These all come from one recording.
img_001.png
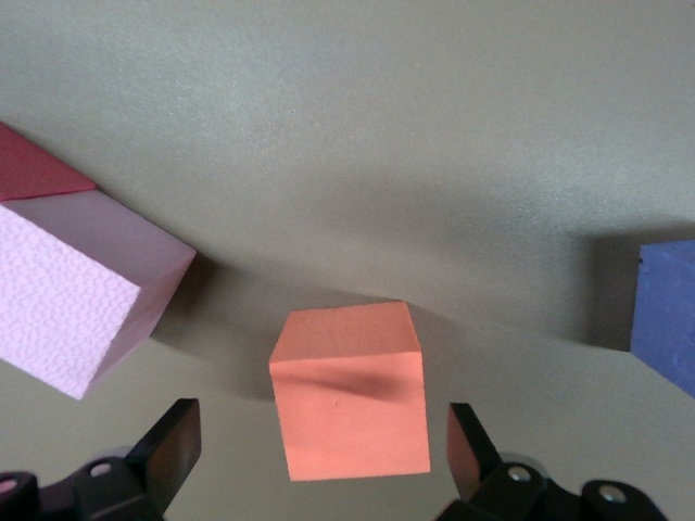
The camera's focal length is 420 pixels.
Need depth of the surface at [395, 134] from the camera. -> about 205mm
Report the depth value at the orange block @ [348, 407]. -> about 177mm
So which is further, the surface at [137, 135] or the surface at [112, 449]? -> the surface at [112, 449]
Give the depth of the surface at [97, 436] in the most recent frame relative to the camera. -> about 251mm
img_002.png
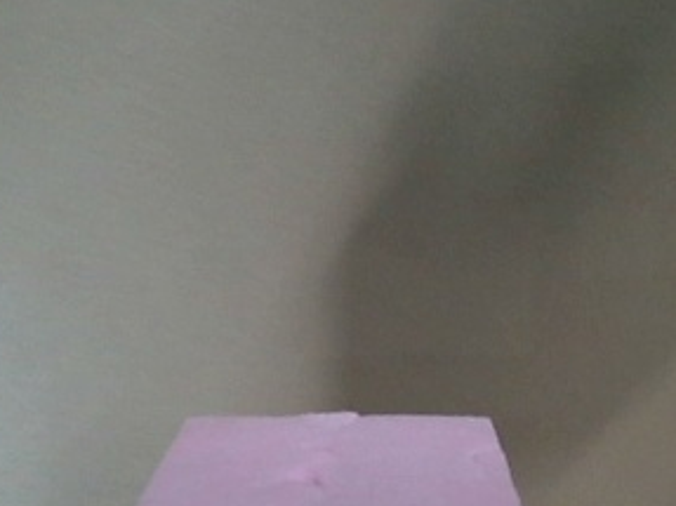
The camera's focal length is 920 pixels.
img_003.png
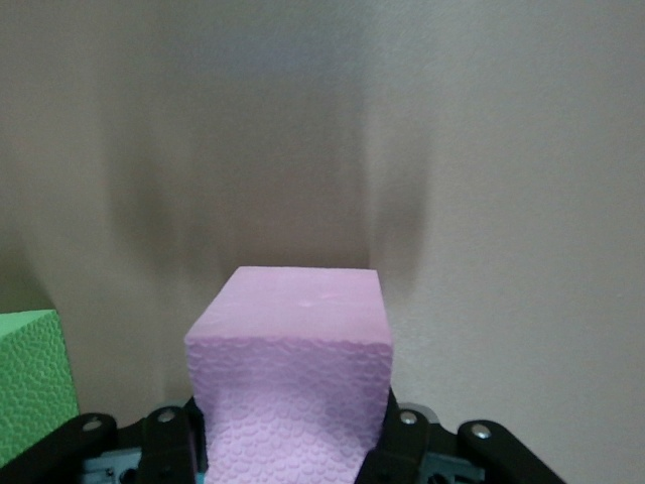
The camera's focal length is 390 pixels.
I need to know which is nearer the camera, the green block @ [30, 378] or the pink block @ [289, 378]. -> the pink block
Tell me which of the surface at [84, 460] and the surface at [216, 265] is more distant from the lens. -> the surface at [216, 265]
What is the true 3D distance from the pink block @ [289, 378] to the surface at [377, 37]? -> about 138mm
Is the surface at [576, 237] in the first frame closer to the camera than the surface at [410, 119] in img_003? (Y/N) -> N
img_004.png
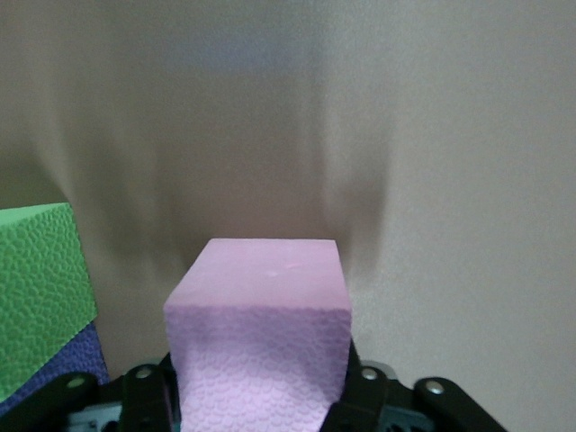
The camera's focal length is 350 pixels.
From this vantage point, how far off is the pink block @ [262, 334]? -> about 114mm
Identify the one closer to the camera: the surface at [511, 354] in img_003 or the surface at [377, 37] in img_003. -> the surface at [377, 37] in img_003
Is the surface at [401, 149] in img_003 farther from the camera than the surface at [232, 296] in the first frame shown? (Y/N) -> N
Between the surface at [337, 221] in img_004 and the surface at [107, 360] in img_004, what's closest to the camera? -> the surface at [337, 221] in img_004
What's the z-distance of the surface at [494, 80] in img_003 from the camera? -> about 163mm
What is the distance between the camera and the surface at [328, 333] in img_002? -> about 230mm
